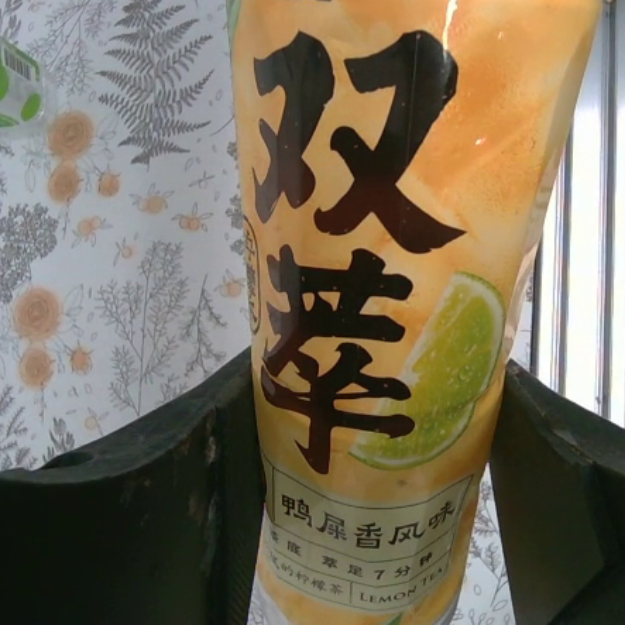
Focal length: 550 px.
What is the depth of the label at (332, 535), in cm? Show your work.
Actual span ≈ 4.0 cm
Edge pixels: (268, 530), (452, 547)
Apparent span = √((452 - 268)² + (547 - 530)²) = 185 px
Depth = focal length × actual span / apparent span = 550 × 4.0 / 185 = 11.9 cm
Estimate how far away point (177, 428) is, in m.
0.091
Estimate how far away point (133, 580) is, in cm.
6.7
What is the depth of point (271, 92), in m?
0.080
